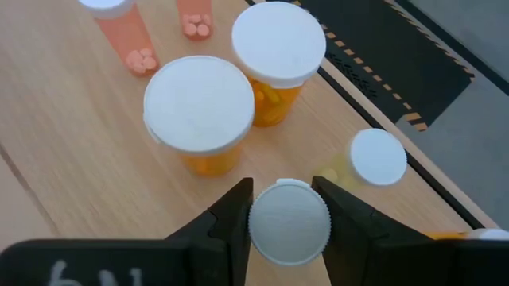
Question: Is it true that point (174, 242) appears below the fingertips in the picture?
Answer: Yes.

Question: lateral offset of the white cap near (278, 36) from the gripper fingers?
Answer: 1 mm left.

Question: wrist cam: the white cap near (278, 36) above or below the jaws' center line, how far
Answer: 60 mm up.

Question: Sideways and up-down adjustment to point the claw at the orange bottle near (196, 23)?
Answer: 55 mm left, then 72 mm up.

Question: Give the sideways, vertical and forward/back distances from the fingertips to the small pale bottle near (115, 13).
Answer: 81 mm left, then 72 mm up, then 45 mm forward.

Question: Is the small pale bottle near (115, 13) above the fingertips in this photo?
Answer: Yes.

